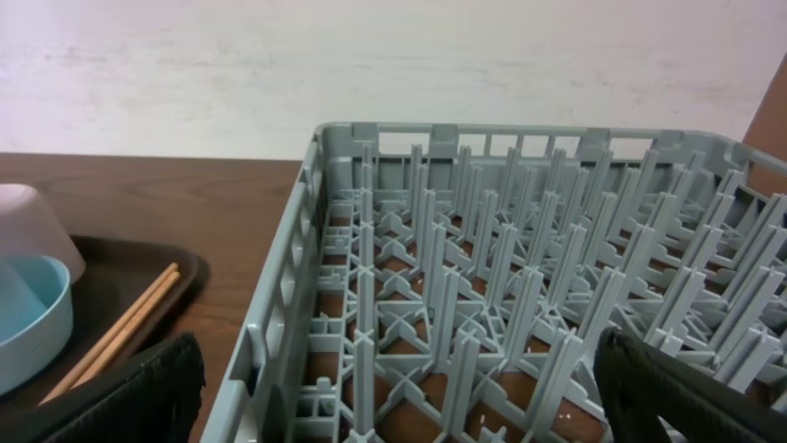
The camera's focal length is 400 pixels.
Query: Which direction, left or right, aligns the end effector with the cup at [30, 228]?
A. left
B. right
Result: A
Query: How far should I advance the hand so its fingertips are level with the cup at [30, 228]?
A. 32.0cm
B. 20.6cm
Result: B
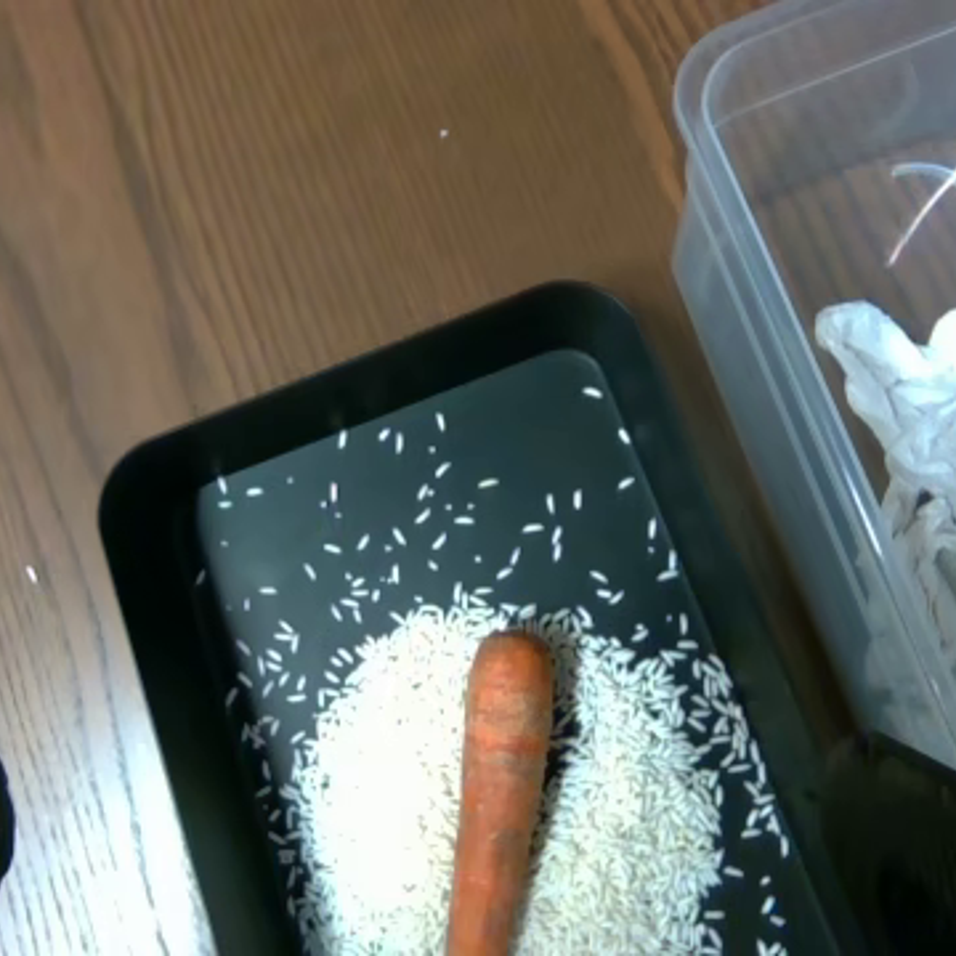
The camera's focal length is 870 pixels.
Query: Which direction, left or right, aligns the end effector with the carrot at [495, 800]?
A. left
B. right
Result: B
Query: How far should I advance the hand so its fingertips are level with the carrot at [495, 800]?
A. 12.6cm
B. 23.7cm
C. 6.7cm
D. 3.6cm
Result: A
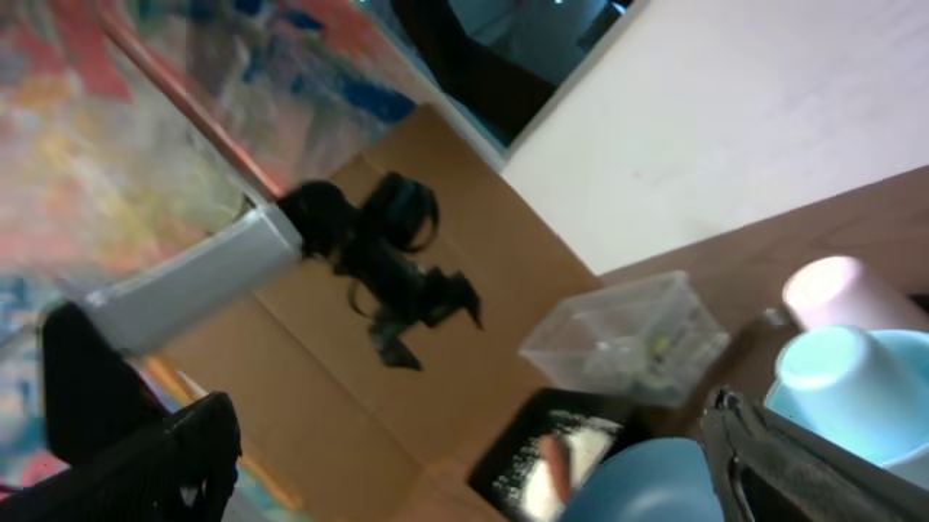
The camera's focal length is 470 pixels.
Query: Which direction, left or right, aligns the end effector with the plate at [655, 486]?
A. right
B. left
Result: A
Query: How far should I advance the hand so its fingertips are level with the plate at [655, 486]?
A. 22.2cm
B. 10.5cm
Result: A
